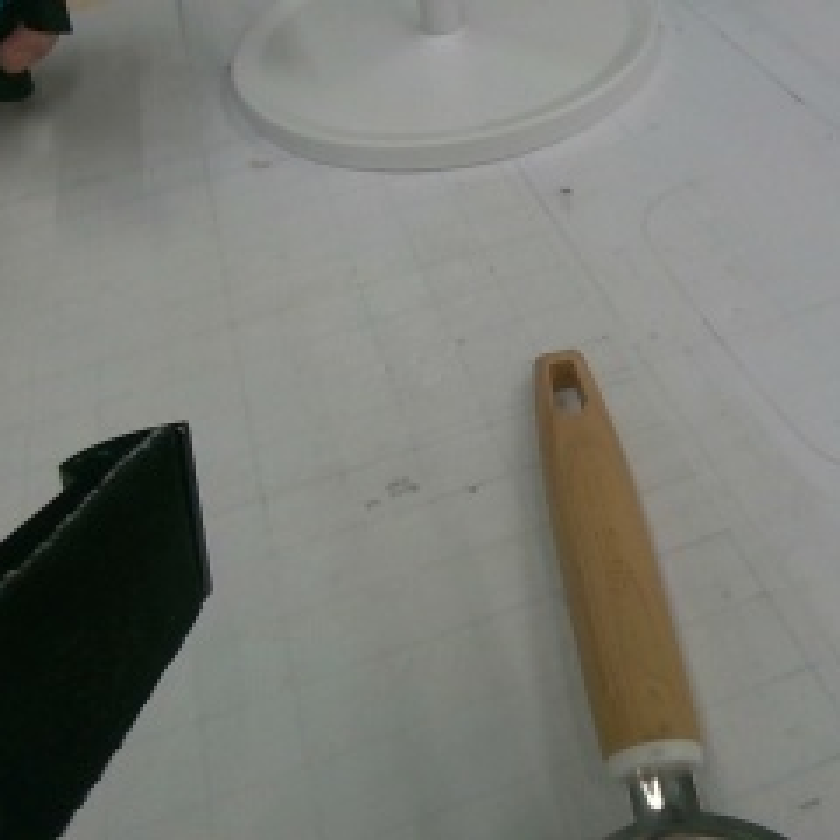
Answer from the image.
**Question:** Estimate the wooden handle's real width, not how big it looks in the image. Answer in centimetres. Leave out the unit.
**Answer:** 2.1

